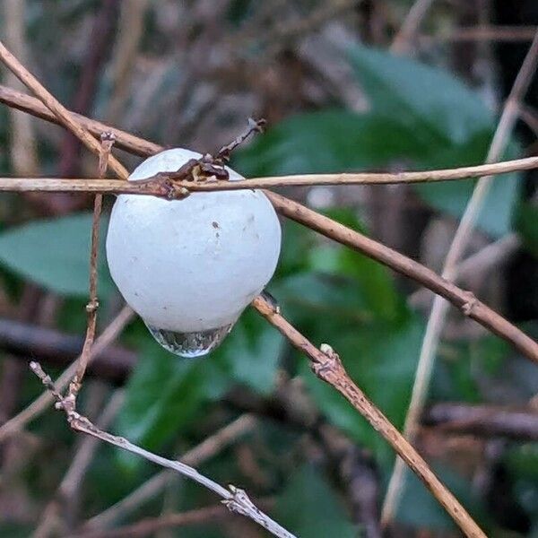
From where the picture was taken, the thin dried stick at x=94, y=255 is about 10 cm away.
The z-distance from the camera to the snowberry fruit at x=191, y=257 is 10 cm.
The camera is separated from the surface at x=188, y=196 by 10 cm.
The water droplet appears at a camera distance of 10 cm.
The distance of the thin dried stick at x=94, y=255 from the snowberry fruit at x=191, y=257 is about 1 cm.
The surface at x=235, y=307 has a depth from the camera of 10 cm.
